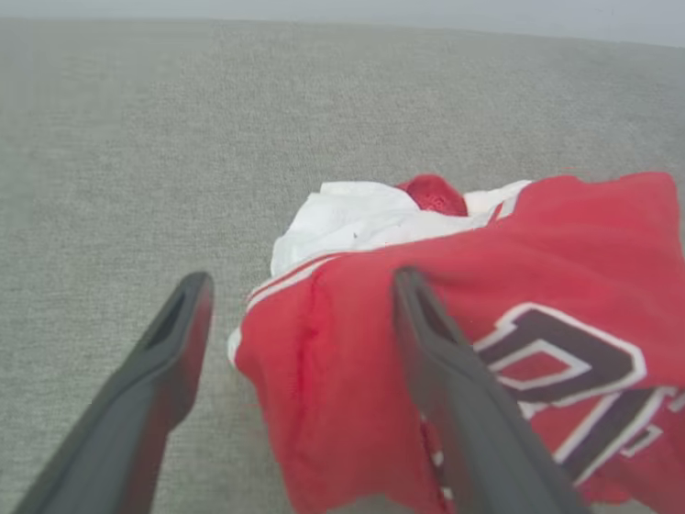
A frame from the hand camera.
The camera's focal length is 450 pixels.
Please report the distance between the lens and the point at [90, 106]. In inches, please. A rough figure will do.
Roughly 11 inches

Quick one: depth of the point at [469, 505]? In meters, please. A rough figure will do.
Roughly 0.07 meters

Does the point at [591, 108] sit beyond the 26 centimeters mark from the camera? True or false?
True

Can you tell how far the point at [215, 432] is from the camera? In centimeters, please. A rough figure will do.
Roughly 18 centimeters

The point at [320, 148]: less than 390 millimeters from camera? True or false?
True

